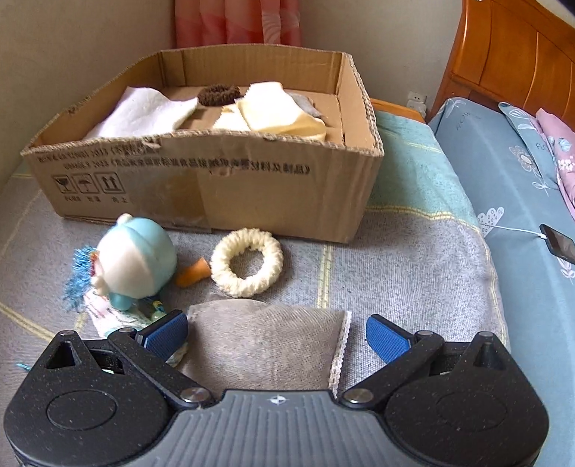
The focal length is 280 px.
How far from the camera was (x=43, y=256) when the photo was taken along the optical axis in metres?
0.164

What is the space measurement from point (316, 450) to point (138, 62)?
375 millimetres

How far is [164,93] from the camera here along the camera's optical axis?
311mm

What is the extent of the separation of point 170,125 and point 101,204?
103 millimetres

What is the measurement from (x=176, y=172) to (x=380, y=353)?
141 mm

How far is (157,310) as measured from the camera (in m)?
0.142

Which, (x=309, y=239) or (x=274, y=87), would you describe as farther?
(x=274, y=87)

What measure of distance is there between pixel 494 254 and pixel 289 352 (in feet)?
2.041

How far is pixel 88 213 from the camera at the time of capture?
180mm

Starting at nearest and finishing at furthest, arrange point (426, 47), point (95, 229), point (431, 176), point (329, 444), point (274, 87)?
point (329, 444)
point (95, 229)
point (274, 87)
point (431, 176)
point (426, 47)

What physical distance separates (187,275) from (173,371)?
10.2 cm

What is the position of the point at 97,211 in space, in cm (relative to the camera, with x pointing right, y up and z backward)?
(-14.4, 1.9, -17.6)

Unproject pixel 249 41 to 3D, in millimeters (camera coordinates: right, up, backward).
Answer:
(-99, 528, -625)

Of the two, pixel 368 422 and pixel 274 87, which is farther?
pixel 274 87

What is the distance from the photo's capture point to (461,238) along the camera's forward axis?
0.643 feet

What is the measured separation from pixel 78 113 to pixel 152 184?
0.460ft

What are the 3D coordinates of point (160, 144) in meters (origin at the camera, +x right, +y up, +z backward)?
(-0.066, 0.048, -0.130)

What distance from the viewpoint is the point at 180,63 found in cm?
29.9

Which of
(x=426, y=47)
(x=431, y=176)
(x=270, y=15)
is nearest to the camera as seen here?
(x=431, y=176)

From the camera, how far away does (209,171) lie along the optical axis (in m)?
0.144

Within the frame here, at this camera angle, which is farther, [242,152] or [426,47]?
[426,47]

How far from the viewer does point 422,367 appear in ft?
0.222

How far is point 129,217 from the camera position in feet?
0.458
